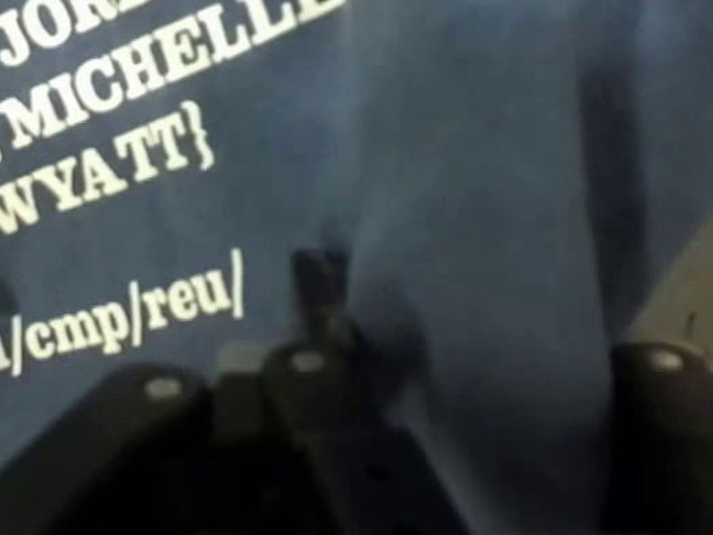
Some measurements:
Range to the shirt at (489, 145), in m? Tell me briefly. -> Approximately 0.132 m.
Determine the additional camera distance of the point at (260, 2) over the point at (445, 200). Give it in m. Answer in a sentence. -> That's about 0.026 m.
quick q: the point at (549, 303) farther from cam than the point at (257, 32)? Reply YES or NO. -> NO
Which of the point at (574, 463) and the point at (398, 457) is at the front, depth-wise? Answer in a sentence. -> The point at (398, 457) is in front.
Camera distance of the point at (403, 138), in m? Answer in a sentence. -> It's about 0.138 m away.
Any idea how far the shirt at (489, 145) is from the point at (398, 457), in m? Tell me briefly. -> Somewhere around 0.047 m.
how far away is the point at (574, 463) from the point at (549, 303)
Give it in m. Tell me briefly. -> 0.021 m or so.
